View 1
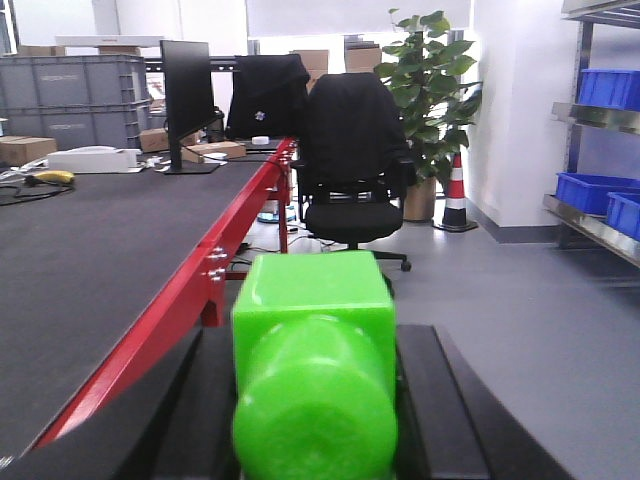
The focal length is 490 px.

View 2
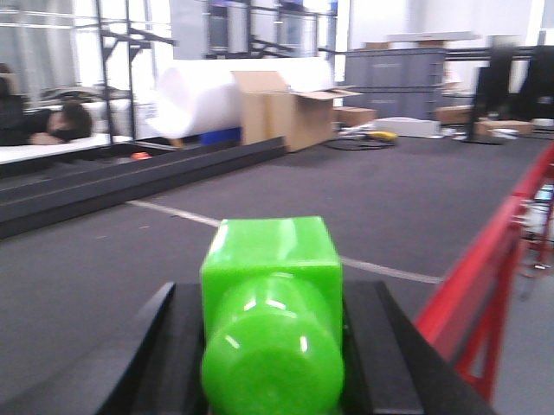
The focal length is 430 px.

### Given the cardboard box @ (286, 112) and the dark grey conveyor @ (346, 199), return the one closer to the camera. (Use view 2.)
The nearer one is the dark grey conveyor.

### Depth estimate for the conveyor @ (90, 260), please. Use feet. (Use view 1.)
3.3 feet, roughly.

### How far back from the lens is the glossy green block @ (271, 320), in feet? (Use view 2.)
It's 0.3 feet away.

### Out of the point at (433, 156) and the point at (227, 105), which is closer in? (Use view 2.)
The point at (433, 156) is closer.

